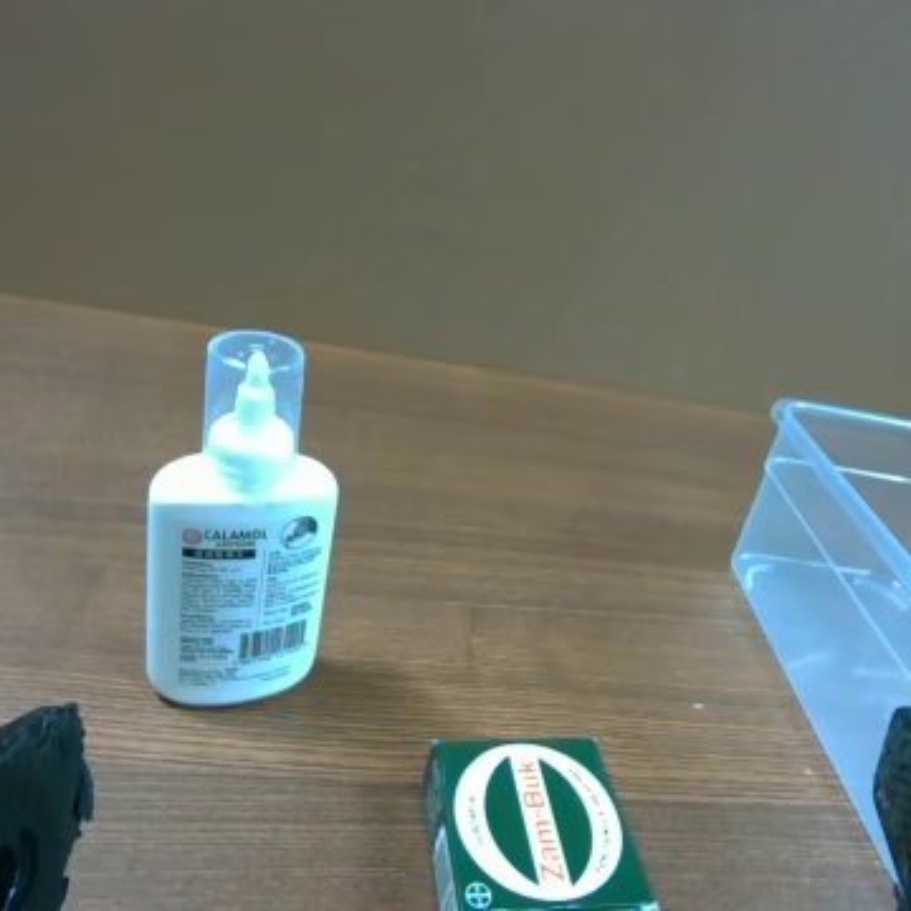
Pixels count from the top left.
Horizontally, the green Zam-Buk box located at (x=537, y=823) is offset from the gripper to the right.
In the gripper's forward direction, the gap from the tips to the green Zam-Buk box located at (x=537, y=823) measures 114 mm.
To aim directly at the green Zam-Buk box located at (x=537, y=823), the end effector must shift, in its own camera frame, down.
